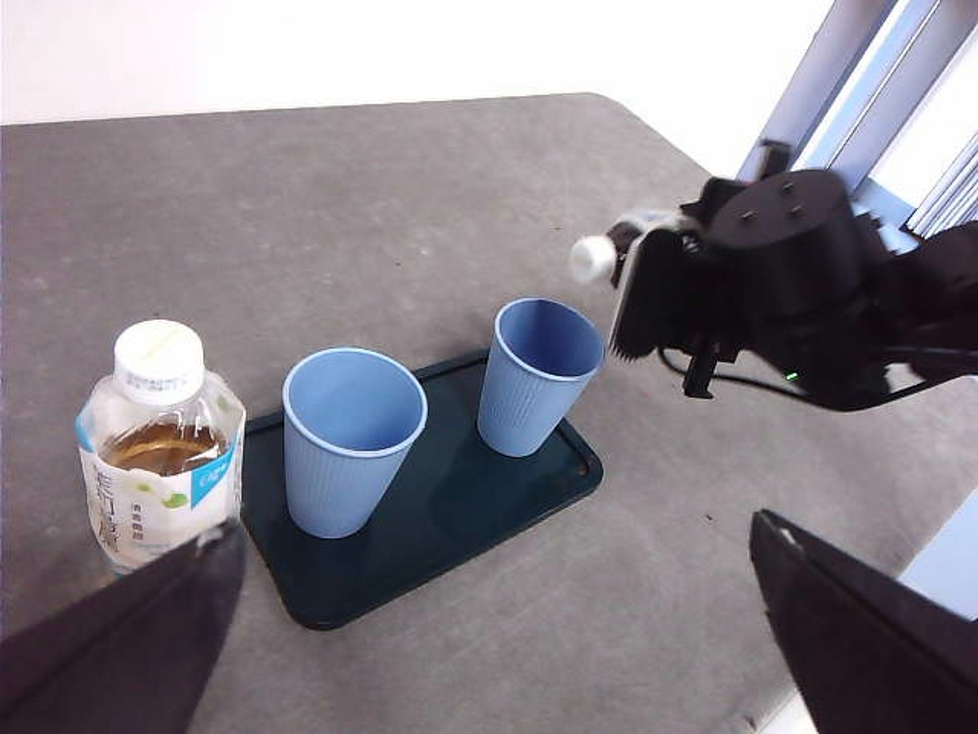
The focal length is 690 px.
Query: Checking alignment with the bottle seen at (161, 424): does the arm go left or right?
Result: The bottle seen at (161, 424)? left.
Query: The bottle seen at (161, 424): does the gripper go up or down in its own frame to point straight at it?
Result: It's down in the gripper's frame.
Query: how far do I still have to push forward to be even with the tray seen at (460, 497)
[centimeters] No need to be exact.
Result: Something like 34 cm.
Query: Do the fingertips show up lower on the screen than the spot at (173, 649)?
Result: No.
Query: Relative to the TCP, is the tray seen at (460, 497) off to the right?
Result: No
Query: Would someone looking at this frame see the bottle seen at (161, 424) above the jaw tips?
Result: Yes.
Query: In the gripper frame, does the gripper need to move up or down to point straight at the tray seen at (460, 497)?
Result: The gripper should go down.
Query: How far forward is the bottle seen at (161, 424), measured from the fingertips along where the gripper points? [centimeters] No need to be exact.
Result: I'd say 15 cm.
